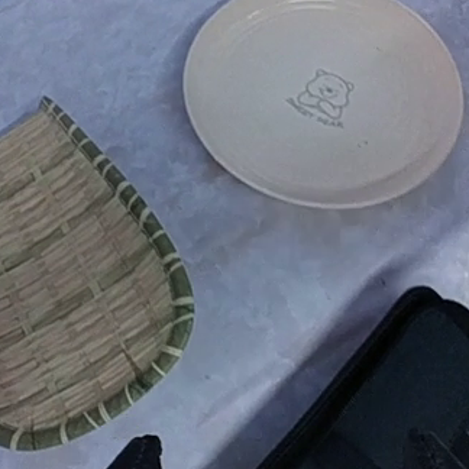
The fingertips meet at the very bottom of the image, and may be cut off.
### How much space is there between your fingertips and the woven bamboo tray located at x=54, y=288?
I'd put it at 26 cm.

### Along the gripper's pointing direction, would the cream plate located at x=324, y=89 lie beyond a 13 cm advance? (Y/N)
Y

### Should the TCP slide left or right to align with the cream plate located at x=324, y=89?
Confirmed: right.

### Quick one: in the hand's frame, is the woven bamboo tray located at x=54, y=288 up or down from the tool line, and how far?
You'd move 10 cm down.

